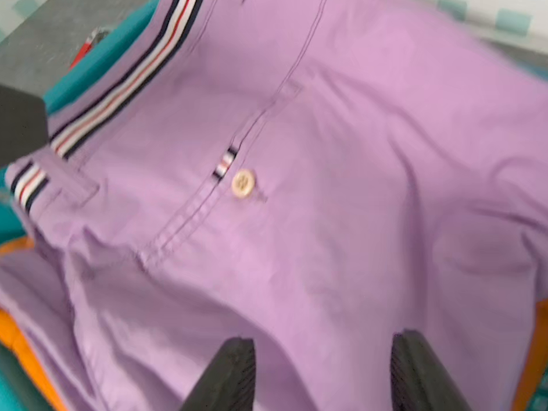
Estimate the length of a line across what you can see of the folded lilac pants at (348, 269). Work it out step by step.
True size ≈ 28.9 cm
Edge pixels: (92, 87), (515, 387)
Size in pixels = √((515 - 92)² + (387 - 87)²) = 519 px
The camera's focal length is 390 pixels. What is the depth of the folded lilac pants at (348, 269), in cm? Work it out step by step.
Depth = focal length × true size / size in pixels = 390 × 28.9 / 519 = 21.7 cm
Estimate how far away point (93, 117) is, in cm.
25.8
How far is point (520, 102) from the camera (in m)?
0.186
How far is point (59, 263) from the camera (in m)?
0.220
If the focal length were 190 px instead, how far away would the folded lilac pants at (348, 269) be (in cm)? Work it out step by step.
Depth = focal length × true size / size in pixels = 190 × 28.9 / 519 = 10.6 cm
